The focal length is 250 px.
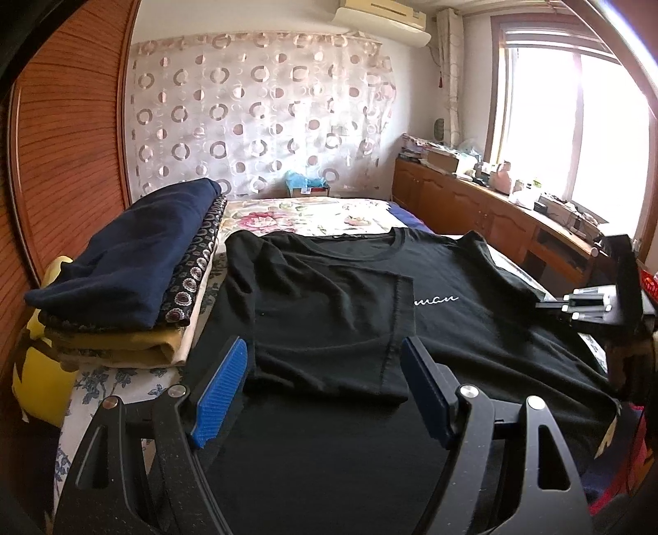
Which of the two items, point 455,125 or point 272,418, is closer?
point 272,418

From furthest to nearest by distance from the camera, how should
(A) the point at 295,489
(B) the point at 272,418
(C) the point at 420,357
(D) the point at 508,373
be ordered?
(D) the point at 508,373 > (B) the point at 272,418 > (A) the point at 295,489 > (C) the point at 420,357

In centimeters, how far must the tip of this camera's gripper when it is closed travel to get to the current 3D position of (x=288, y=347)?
9.2

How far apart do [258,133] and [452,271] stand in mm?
1921

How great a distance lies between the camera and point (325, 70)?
1.561 m

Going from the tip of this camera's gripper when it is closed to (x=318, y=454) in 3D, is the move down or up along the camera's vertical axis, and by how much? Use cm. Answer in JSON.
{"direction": "down", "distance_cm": 8.1}

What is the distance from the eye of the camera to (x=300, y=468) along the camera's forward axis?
129 mm

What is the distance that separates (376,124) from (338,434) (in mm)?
2341

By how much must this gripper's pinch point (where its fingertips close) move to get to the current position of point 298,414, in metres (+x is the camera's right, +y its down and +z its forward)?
(-0.017, 0.063, 0.034)

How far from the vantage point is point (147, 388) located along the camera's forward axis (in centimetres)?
16.6

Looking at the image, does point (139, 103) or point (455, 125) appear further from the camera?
point (455, 125)

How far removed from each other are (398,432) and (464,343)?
126mm

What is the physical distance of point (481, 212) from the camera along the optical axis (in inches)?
55.28

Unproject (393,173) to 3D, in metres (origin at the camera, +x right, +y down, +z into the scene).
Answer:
(0.677, -1.000, 2.230)

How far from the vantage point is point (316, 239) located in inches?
15.69

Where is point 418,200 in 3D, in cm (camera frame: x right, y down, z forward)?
(81.1, -65.9, 198.1)

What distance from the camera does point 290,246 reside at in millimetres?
364

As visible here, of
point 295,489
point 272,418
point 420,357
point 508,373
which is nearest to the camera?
point 420,357

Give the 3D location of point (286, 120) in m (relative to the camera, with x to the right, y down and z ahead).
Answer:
(-0.282, -1.255, 1.747)

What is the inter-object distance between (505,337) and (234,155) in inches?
81.46

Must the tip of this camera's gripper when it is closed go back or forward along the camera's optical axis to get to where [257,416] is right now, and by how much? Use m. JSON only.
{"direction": "forward", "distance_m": 0.028}

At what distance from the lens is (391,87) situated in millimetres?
1753

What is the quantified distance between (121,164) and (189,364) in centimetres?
118.1

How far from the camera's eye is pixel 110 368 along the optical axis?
0.171 meters

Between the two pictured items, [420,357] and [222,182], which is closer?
[420,357]

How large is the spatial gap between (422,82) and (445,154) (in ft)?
3.078

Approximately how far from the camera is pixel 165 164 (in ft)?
5.286
